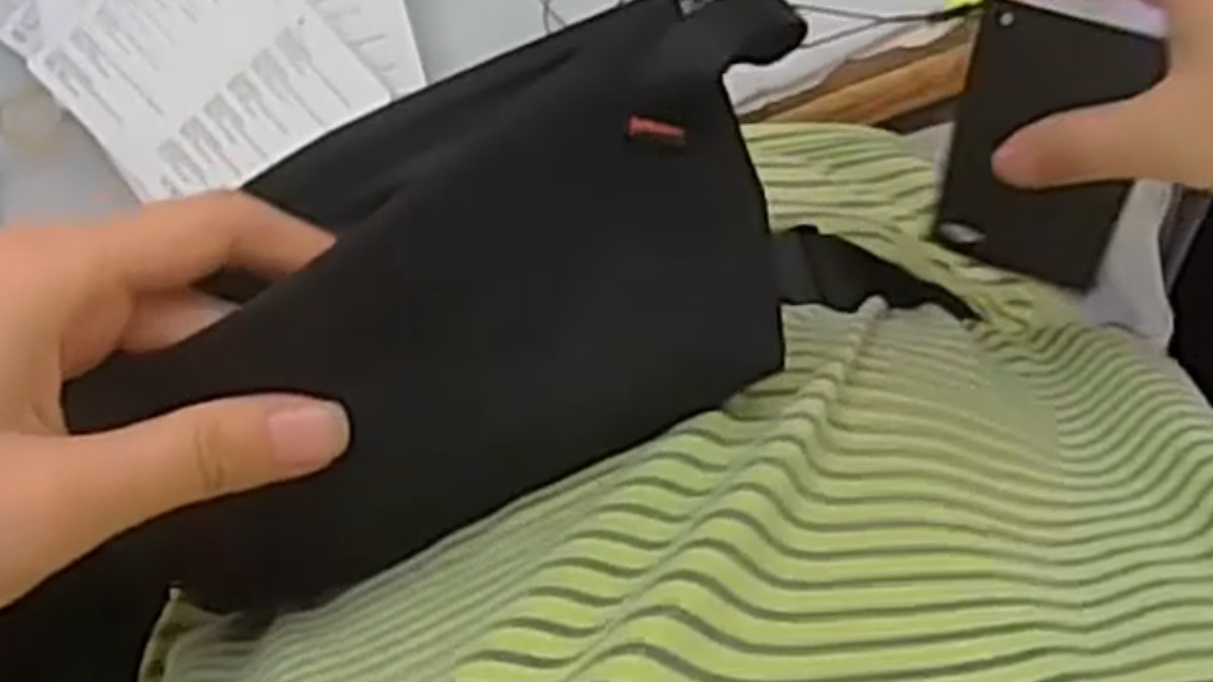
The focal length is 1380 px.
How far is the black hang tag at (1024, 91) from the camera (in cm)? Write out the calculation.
Endpoints: (1081, 9), (1003, 272)
True size ~ 7.3 cm
Size in the image = sqrt((1081 - 1003)**2 + (272 - 9)**2) = 274 px
Depth = focal length * true size / size in the image = 1380 * 7.3 / 274 = 36.8 cm
